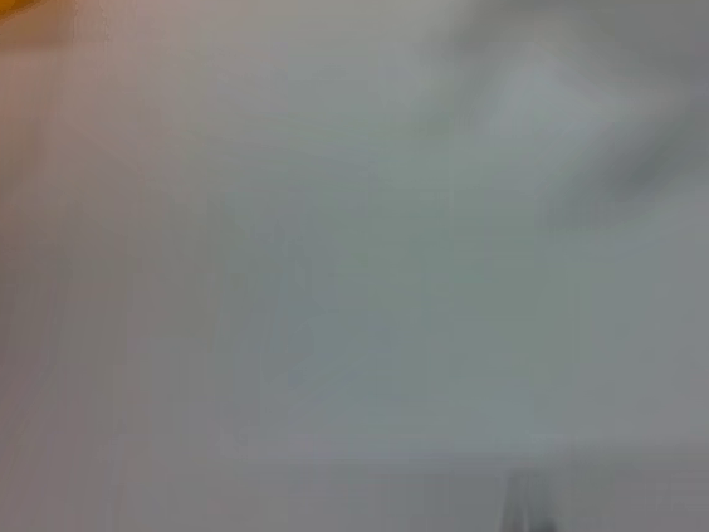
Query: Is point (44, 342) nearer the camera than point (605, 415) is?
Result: no
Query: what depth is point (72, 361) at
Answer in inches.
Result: 9.8 inches
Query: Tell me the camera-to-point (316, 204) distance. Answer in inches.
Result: 9.8 inches
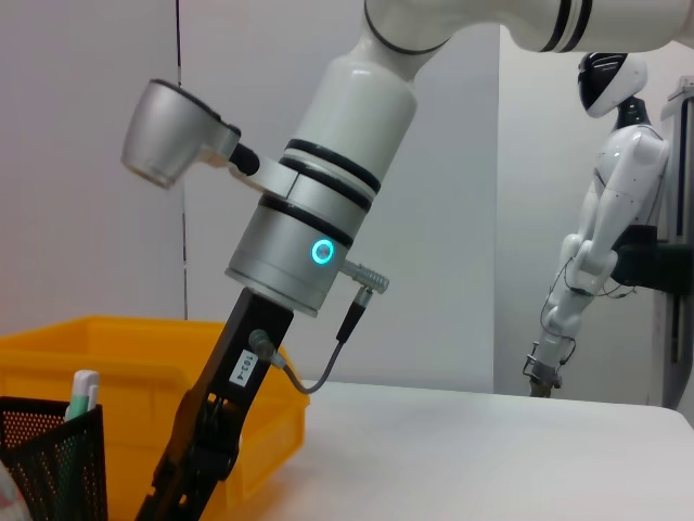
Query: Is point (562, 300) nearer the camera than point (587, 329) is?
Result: yes
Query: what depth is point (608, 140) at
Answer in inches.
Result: 75.6 inches
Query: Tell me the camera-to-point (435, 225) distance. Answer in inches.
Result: 31.5 inches
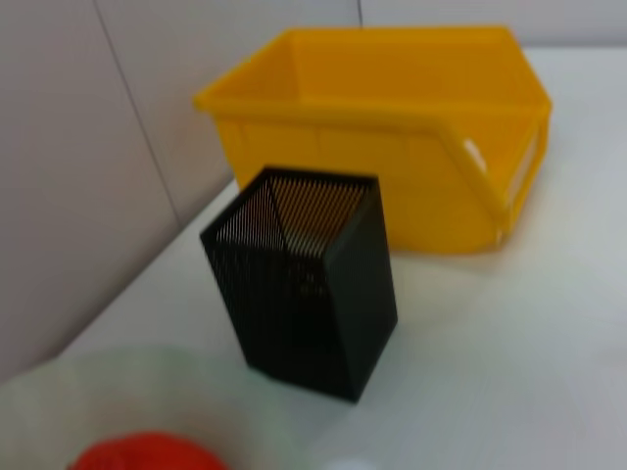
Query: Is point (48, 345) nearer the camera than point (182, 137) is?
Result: yes
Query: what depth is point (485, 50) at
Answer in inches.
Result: 17.3 inches
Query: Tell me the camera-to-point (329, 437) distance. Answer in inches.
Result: 12.6 inches
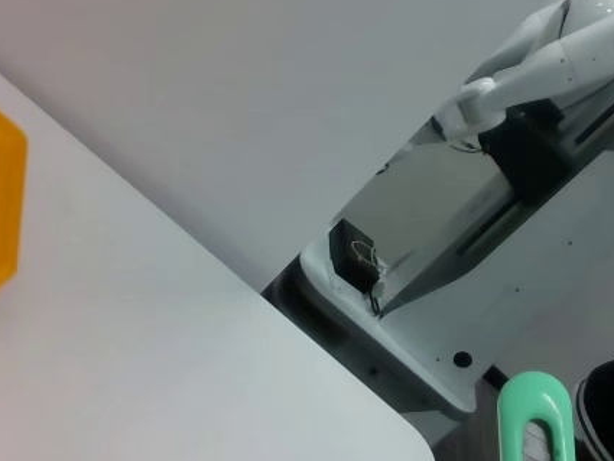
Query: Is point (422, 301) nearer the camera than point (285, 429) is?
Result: no
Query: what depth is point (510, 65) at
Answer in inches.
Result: 77.8 inches
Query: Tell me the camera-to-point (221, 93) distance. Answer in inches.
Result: 27.0 inches
